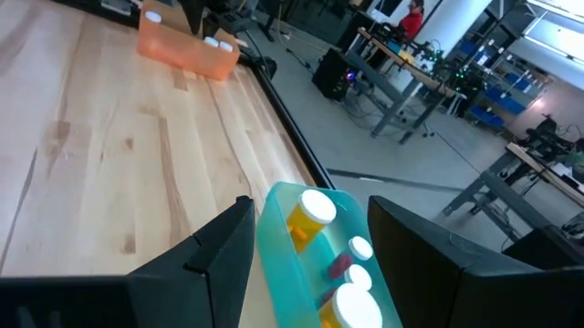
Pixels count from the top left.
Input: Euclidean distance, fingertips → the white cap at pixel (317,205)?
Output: approx 0.229 metres
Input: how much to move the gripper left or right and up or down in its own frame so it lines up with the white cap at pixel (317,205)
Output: 0.018 metres to the right and 0.109 metres down
